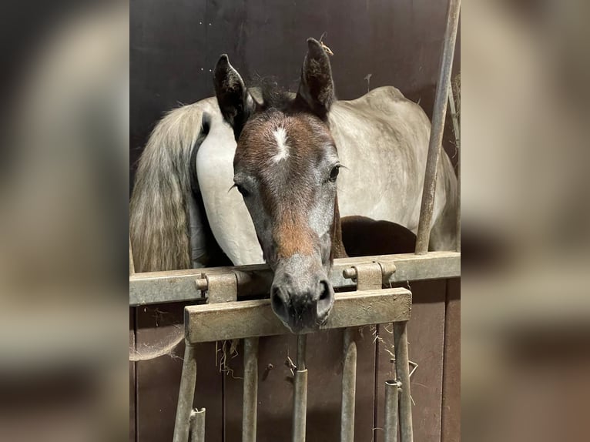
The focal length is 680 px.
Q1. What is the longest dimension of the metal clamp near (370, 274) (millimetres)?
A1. 88 millimetres end to end.

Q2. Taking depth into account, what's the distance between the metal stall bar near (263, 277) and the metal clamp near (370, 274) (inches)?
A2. roughly 7.4 inches

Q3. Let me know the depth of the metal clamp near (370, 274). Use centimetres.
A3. That's 117.9 centimetres.

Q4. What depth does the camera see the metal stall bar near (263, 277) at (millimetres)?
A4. The camera is 1154 millimetres from the metal stall bar near (263, 277).

